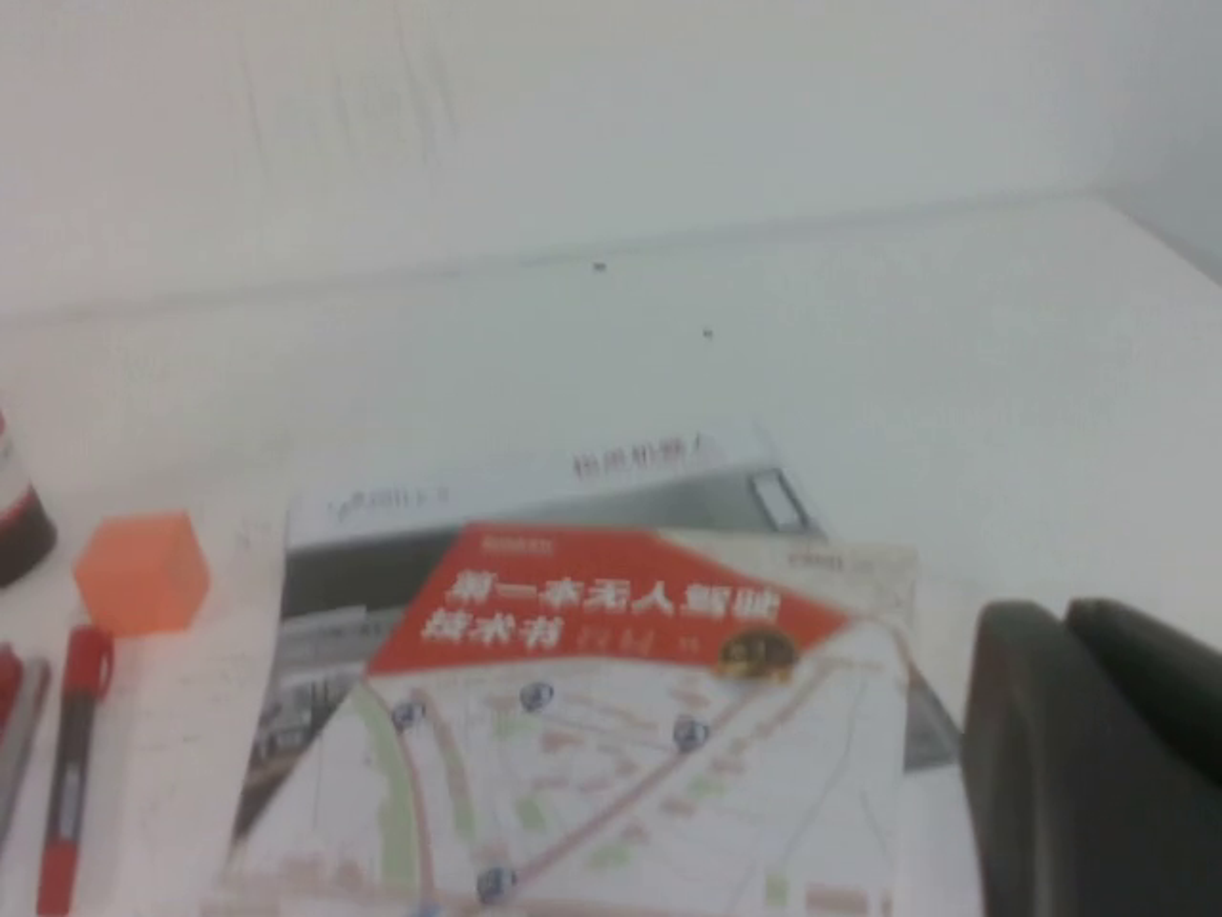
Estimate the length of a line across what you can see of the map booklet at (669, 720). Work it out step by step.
Physical size ~ 17.8 cm
Edge pixels: (331, 720), (904, 720)
Apparent size = 904 - 331 = 573 px
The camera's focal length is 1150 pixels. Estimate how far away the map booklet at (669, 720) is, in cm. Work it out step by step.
Distance from the camera = focal length * physical size / apparent size = 1150 * 17.8 / 573 = 35.7 cm
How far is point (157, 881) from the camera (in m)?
0.346
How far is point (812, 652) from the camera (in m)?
0.373
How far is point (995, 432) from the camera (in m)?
0.519
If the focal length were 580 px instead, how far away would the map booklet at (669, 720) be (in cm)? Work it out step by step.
Distance from the camera = focal length * physical size / apparent size = 580 * 17.8 / 573 = 18.0 cm
